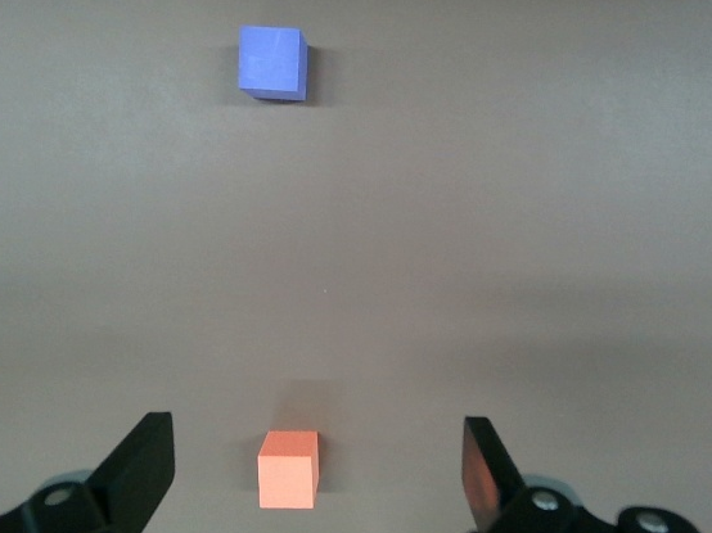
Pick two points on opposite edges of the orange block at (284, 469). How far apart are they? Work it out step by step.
True size ≈ 6.5 cm
Edges: (258, 469), (318, 469)
Apparent size = 318 - 258 = 60 px
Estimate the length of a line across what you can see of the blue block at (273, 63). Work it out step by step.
True size ≈ 6.6 cm
Edges: (240, 62), (306, 64)
Apparent size = sqrt((306 - 240)^2 + (64 - 62)^2) = 66 px
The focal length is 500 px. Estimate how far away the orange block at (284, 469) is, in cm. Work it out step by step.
Distance from the camera = focal length * true size / apparent size = 500 * 6.5 / 60 = 54.2 cm
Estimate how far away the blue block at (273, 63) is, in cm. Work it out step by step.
Distance from the camera = focal length * true size / apparent size = 500 * 6.6 / 66 = 50.0 cm
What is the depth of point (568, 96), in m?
0.538
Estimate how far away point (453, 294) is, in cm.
57.1
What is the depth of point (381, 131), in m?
0.549
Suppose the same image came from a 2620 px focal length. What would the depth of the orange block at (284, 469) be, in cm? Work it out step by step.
Distance from the camera = focal length * true size / apparent size = 2620 * 6.5 / 60 = 283.8 cm
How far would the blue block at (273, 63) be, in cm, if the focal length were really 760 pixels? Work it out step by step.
Distance from the camera = focal length * true size / apparent size = 760 * 6.6 / 66 = 76.0 cm
